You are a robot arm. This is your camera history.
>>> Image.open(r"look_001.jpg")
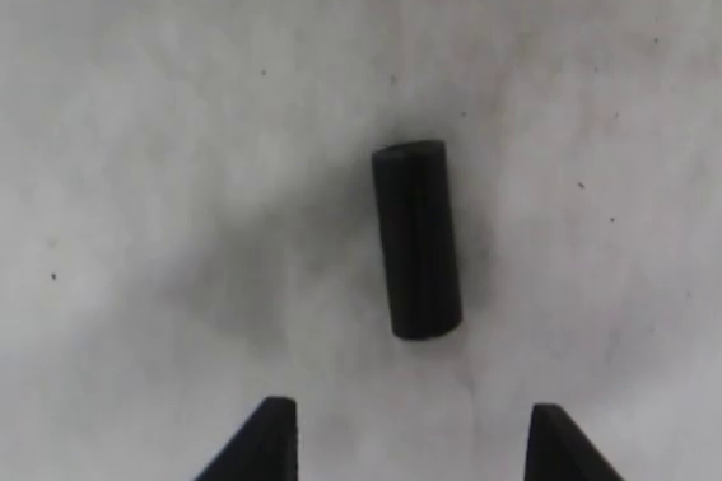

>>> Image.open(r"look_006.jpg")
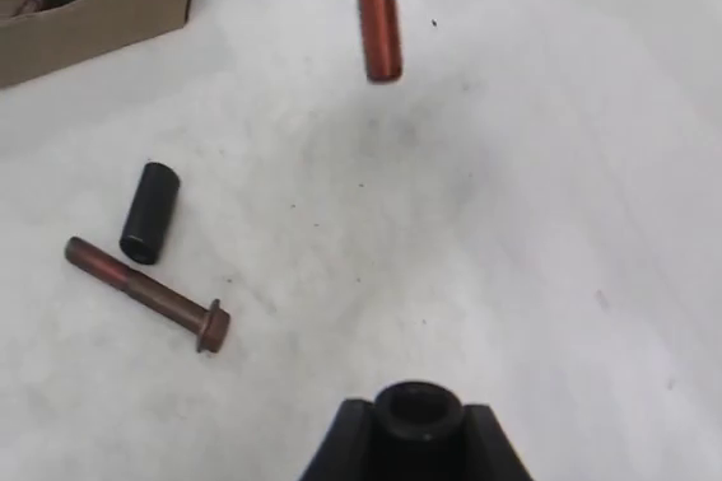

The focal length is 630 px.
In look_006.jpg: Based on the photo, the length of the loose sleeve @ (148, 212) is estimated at 4.4cm.
